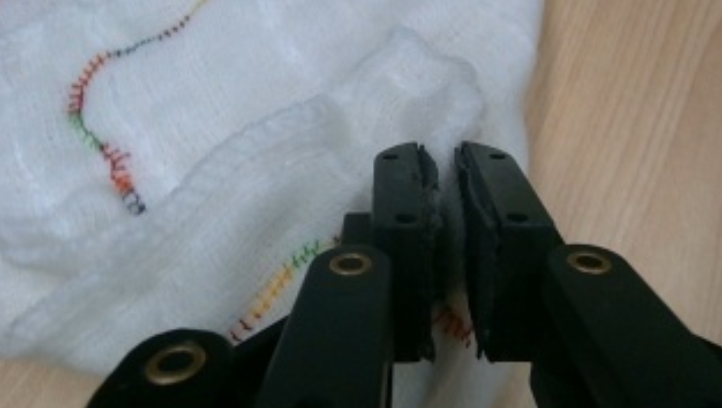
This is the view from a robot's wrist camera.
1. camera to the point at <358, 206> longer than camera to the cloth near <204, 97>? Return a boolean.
False
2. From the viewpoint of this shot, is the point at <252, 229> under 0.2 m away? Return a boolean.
True
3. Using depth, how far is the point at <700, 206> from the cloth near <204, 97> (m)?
Straight line: 0.135 m.
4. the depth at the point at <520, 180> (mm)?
That's 91 mm.
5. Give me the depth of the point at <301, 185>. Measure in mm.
I'd say 117 mm.
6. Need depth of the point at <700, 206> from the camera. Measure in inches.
Estimated at 4.8 in.
